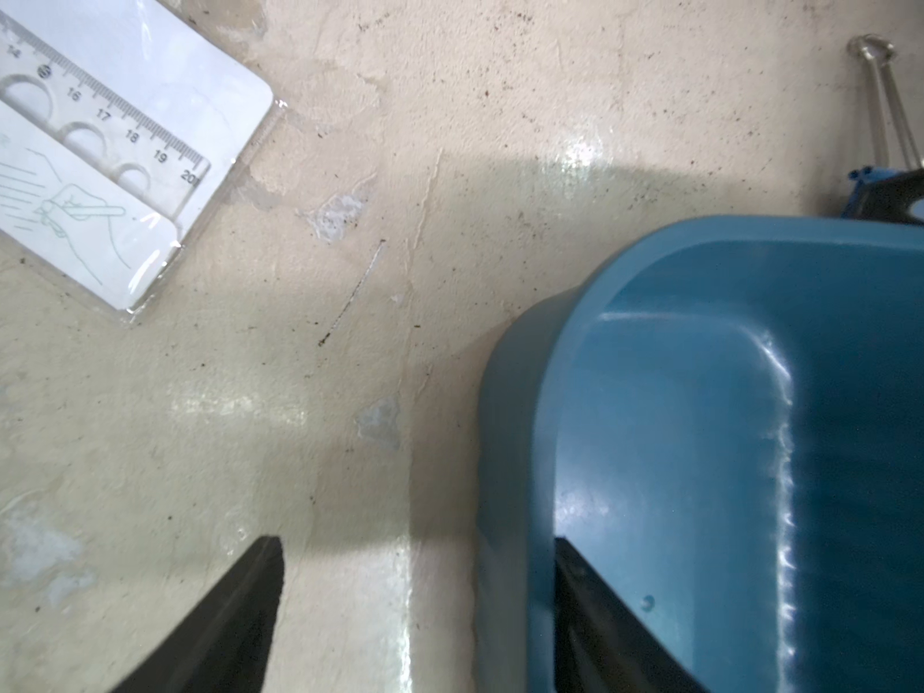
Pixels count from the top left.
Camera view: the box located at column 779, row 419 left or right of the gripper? Right
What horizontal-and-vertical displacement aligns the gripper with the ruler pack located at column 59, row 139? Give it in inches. Left: 4.1 inches, up: 3.4 inches
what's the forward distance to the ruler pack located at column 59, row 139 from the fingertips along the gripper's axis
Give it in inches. 2.4 inches
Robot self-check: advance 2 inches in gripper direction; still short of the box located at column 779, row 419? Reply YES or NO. YES
